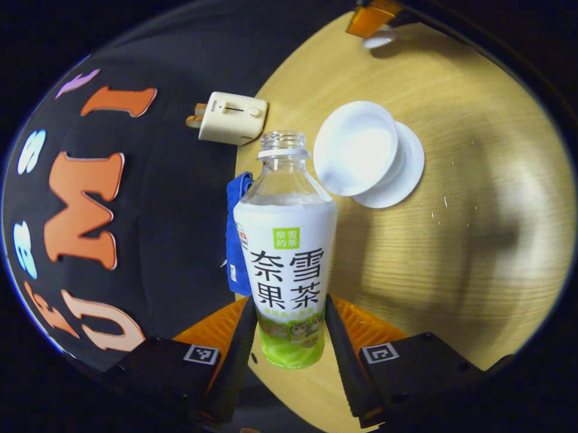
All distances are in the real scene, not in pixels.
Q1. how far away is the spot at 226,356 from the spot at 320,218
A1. It's about 91 millimeters.

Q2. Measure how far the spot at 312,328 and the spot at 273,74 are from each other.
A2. It comes to 754 millimeters.

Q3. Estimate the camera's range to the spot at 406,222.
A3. The camera is 156 millimeters from the spot at 406,222.

